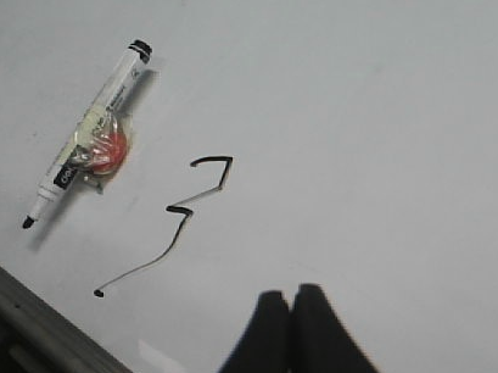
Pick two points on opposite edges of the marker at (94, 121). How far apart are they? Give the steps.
True span ≈ 14.2 cm
Endpoints: (26, 228), (145, 43)
Apparent span = √((145 − 26)² + (228 − 43)²) = 220 px
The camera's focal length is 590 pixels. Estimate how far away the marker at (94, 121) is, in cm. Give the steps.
Distance from the camera = focal length × true span ÷ apparent span = 590 × 14.2 ÷ 220 = 38.1 cm
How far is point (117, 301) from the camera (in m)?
0.34
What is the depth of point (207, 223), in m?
0.34
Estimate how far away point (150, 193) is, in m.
0.37
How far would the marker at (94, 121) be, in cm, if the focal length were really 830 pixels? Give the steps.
Distance from the camera = focal length × true span ÷ apparent span = 830 × 14.2 ÷ 220 = 53.6 cm
